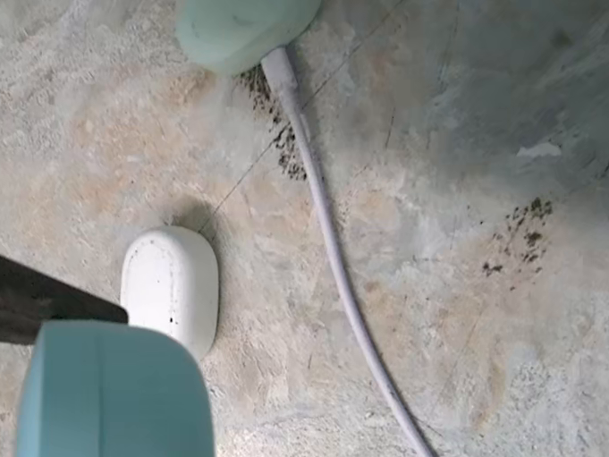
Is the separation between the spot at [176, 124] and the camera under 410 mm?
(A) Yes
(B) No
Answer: (A)
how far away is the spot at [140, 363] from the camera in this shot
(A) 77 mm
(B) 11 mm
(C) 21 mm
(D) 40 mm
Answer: (A)
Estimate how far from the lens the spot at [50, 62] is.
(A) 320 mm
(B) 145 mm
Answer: (A)
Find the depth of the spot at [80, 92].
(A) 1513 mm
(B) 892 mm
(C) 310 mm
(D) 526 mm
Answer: (C)
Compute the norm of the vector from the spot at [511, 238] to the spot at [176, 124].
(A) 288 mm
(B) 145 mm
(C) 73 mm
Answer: (B)
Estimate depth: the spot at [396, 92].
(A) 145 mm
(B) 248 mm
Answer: (B)
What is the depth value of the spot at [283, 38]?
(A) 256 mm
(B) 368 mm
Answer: (A)
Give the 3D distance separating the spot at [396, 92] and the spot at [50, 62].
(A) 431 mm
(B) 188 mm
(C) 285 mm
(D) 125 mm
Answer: (B)
